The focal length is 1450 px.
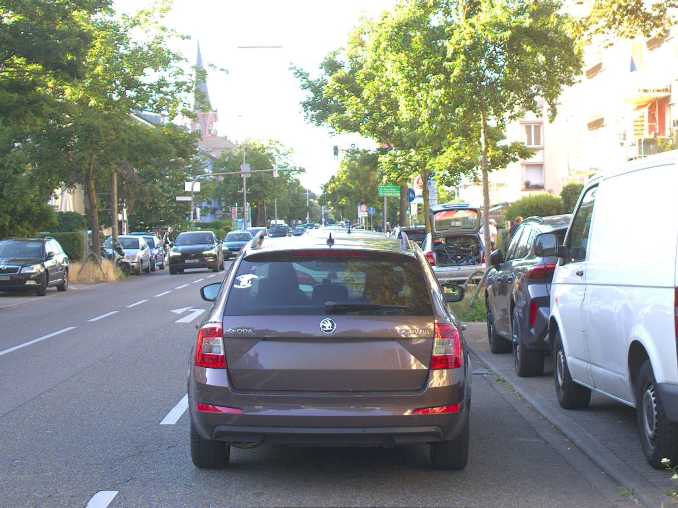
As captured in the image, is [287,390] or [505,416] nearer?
[287,390]

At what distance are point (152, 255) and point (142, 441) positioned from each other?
43707 mm

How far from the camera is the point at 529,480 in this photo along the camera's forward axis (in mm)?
8917

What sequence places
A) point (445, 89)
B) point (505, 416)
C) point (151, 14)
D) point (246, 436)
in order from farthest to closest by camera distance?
point (151, 14) > point (445, 89) > point (505, 416) > point (246, 436)

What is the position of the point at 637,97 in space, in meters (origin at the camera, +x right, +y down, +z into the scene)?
(12.84, -6.69, 62.36)

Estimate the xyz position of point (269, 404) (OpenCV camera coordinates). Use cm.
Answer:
(-39, 83, 803)

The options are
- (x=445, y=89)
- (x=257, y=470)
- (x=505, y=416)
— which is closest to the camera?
(x=257, y=470)

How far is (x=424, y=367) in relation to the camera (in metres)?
8.11

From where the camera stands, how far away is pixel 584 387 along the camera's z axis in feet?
37.9

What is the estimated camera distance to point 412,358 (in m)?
8.15

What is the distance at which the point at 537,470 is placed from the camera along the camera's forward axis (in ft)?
30.2

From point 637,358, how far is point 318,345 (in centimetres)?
243

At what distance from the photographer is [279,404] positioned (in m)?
8.03

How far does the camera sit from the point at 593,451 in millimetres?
9885

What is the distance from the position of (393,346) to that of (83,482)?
6.96ft

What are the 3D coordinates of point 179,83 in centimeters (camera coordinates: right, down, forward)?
(-505, -537, 4605)

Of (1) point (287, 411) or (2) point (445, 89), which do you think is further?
(2) point (445, 89)

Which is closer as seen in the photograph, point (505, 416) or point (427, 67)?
point (505, 416)

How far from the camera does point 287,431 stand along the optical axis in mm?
8044

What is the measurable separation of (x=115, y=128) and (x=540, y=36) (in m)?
22.1

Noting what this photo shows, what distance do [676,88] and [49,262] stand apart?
107ft

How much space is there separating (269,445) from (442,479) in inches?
40.6

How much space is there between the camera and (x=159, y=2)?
48.7 metres
